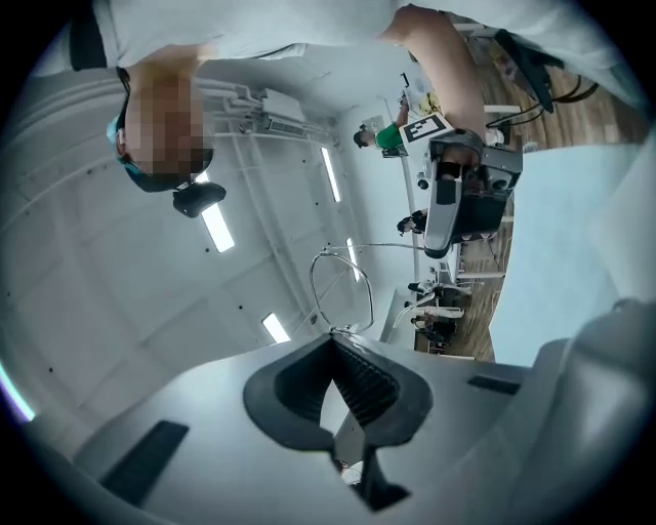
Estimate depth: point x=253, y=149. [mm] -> 2312 millimetres
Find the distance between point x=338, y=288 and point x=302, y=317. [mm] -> 1386 millimetres
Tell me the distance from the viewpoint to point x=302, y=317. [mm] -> 3245 millimetres
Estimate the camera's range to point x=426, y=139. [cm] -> 15.0 centimetres
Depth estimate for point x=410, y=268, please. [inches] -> 183.8 inches
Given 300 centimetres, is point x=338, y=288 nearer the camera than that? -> No
